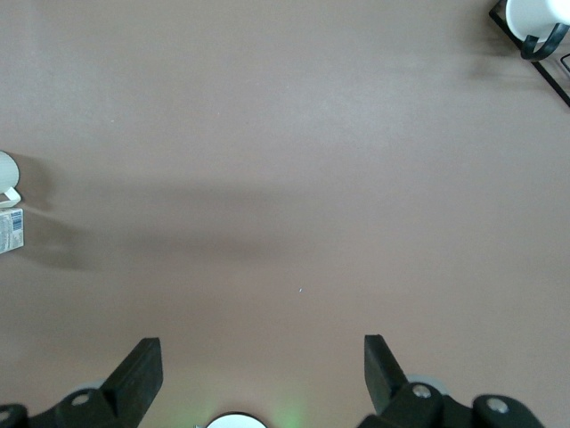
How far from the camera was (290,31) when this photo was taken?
1.790 ft

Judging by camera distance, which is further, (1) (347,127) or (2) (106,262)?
(2) (106,262)

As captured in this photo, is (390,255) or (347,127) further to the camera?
(390,255)

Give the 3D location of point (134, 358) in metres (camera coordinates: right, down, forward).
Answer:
(-0.057, 0.054, 0.129)

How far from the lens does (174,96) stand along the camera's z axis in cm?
57.2

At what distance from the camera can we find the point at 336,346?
0.662 metres

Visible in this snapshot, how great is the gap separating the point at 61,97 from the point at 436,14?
629 mm

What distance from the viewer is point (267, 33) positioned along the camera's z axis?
1.795 feet

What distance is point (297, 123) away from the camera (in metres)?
0.576

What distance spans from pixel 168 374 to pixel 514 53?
33.22 inches

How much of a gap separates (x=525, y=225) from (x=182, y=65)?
2.129ft

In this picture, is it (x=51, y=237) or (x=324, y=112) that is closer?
(x=324, y=112)

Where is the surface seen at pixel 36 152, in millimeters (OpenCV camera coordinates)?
(-441, -110, 599)

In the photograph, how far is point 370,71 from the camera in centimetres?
55.5

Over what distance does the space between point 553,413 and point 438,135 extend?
1.978 feet

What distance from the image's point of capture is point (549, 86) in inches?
21.72

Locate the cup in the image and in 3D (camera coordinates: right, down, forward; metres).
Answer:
(6, 170), at (-0.470, -0.075, 0.572)

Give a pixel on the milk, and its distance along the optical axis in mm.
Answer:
[10, 230], 603 mm

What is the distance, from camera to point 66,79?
57.1cm
